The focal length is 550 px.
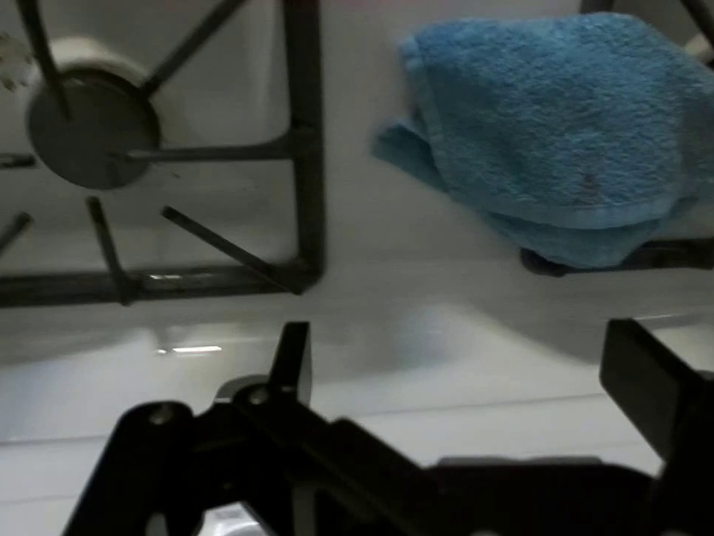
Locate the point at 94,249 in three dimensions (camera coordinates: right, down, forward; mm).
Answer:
(-175, -12, 364)

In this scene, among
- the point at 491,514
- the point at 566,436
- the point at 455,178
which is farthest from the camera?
the point at 566,436

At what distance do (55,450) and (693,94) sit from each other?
18.46 inches

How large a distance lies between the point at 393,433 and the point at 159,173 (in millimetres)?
249

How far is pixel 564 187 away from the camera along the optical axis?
30.8 centimetres

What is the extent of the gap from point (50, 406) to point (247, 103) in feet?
0.883

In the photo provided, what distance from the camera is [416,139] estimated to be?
0.333m

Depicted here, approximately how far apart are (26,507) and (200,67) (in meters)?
0.323

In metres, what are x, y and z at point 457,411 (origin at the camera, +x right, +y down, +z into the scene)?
(0.078, 0.112, 0.424)

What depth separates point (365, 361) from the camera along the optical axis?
433 mm

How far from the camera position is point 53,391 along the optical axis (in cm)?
40.3

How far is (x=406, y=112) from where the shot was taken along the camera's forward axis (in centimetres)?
32.9

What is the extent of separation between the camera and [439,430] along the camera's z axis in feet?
1.357

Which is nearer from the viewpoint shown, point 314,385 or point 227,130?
point 227,130

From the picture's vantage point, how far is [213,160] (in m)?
0.322

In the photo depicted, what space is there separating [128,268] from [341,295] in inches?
5.94

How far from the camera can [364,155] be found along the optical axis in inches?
13.58

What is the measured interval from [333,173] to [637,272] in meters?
0.255

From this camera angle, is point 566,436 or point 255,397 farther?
point 566,436

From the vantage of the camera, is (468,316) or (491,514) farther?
(468,316)

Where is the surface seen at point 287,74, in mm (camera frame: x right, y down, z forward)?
(-39, -107, 304)

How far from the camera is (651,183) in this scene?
0.302 m

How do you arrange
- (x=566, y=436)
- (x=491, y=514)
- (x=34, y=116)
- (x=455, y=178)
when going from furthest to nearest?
(x=566, y=436), (x=455, y=178), (x=34, y=116), (x=491, y=514)
